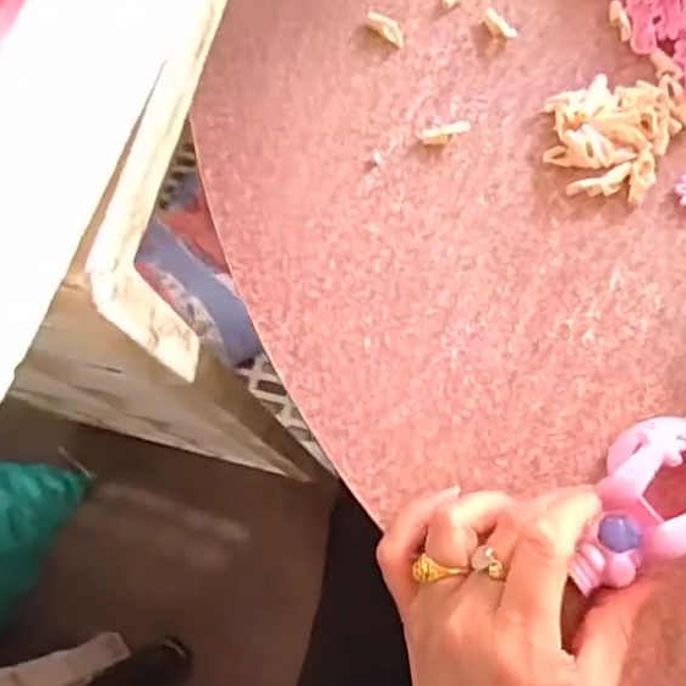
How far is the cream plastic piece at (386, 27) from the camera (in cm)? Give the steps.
Endpoints: (366, 15), (404, 39)
Actual size: about 2.5 cm
Size in the image = sqrt((404 - 366)^2 + (39 - 15)^2) = 45 px
Focal length: about 690 px
Distance from the camera = focal length * actual size / size in the image = 690 * 2.5 / 45 = 38.3 cm
